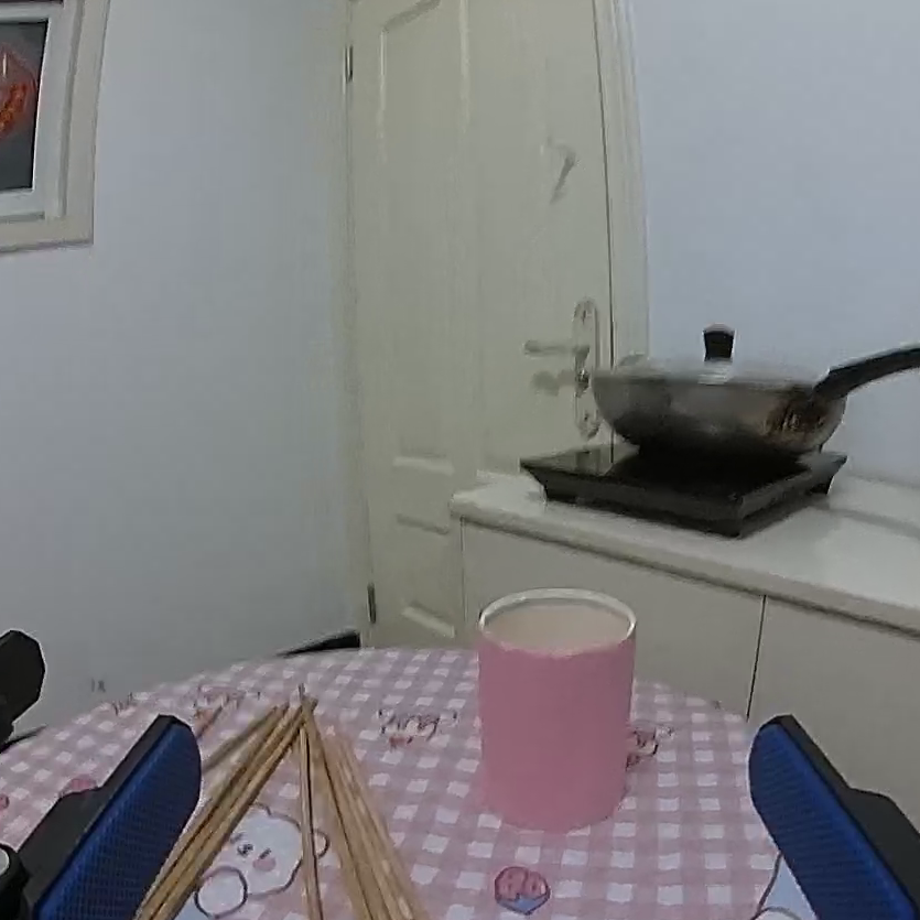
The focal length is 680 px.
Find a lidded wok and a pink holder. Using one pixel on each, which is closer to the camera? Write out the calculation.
Lidded wok: at (710, 401), depth ≈ 65.2 cm
Pink holder: at (558, 710), depth ≈ 31.2 cm
Comparison: 31.2 < 65.2
Answer: pink holder
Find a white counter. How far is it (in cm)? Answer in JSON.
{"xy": [919, 572], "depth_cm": 49.3}
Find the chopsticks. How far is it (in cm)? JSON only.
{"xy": [312, 837], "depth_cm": 32.6}
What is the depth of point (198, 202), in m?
1.468
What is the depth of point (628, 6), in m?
0.935
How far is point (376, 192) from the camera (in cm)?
156.0
